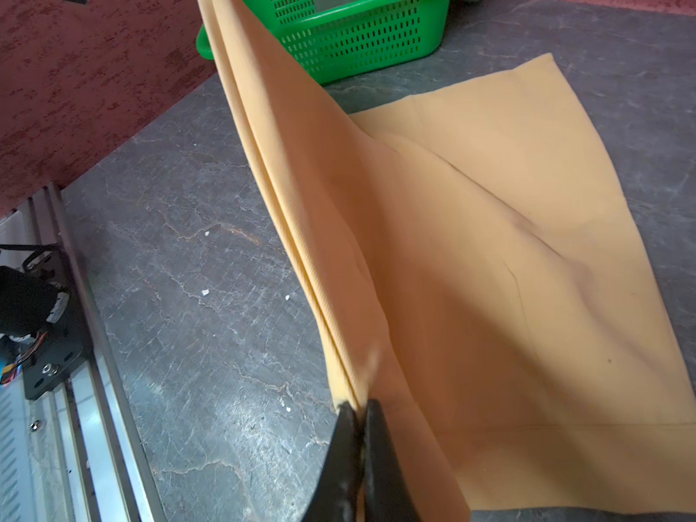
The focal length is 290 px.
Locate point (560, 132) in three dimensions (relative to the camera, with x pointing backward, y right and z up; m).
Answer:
(-0.299, 0.223, 0.127)

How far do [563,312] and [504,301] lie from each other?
0.041m

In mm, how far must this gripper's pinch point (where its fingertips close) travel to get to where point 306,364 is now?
176

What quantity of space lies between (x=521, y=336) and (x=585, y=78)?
0.989 feet

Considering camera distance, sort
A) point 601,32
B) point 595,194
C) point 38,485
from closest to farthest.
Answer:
point 595,194
point 38,485
point 601,32

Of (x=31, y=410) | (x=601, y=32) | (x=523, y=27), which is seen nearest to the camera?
(x=31, y=410)

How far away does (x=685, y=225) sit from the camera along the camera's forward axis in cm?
22.7

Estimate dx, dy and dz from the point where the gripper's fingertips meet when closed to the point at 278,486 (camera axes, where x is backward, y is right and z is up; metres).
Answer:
(-0.130, -0.055, -0.110)

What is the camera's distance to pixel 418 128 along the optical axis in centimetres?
35.6

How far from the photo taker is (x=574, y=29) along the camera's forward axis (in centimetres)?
36.4

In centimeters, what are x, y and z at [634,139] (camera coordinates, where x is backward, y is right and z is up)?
(-27.2, 27.7, 10.9)

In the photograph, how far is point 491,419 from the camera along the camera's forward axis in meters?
0.205

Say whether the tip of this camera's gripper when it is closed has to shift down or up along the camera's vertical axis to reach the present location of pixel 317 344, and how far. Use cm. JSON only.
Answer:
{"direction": "down", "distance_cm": 2.2}

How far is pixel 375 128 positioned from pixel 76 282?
1.441 ft

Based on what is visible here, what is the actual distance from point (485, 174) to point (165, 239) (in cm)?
40.0

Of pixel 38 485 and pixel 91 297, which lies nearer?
pixel 38 485

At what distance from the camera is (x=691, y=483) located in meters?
0.166

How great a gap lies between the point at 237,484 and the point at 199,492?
3.4 cm

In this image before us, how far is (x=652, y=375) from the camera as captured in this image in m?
0.191

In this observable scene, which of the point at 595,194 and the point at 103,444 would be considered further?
the point at 103,444

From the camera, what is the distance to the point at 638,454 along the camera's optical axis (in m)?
0.177

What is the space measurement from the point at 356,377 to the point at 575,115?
36.8 centimetres

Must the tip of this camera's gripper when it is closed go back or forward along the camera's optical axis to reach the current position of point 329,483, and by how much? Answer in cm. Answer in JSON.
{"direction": "back", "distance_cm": 3.2}

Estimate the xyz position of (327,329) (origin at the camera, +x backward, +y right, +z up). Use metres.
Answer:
(-0.098, -0.007, -0.021)

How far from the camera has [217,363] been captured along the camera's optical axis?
0.289 metres

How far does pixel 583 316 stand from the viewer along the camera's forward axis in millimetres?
215

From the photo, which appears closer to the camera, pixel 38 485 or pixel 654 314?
pixel 654 314
